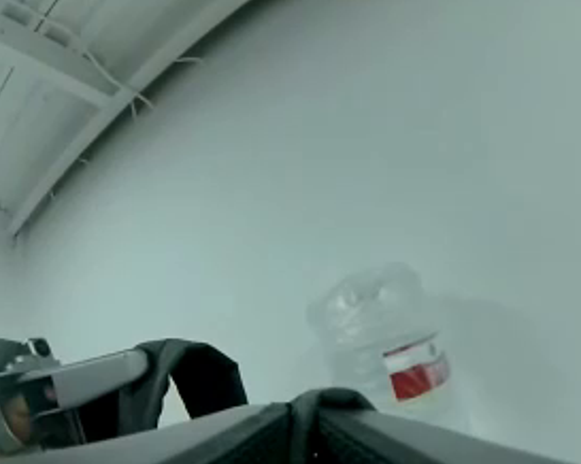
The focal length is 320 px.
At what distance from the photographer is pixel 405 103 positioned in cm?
93.1

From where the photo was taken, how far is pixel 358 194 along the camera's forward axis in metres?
0.954

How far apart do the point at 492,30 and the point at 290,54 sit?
0.754m

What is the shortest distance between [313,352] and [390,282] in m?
0.420

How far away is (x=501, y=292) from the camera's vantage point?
70.4 centimetres

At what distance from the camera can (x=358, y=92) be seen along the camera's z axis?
102.3 centimetres

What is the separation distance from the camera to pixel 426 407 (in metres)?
0.527

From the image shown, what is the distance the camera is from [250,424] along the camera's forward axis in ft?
0.301

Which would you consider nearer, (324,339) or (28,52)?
(324,339)

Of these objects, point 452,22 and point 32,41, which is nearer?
point 452,22

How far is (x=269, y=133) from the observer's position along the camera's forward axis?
1186mm

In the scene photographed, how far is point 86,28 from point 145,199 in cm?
94.3

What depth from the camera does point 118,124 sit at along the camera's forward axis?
186.4 centimetres

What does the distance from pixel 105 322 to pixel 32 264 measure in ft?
4.453

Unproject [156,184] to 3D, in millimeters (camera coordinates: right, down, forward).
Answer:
(-651, -235, 1498)

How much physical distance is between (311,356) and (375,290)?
412 millimetres

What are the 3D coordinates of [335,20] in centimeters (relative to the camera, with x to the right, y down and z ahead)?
(17.1, -84.1, 114.4)

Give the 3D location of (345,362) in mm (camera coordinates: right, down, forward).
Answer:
(109, 261, 605)

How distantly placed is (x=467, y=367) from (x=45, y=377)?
0.846 meters

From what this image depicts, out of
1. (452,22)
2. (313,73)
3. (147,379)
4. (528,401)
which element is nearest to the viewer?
(147,379)

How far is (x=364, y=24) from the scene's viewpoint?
3.504 feet

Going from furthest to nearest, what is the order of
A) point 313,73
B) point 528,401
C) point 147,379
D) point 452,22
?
point 313,73, point 452,22, point 528,401, point 147,379

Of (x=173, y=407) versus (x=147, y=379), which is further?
(x=173, y=407)
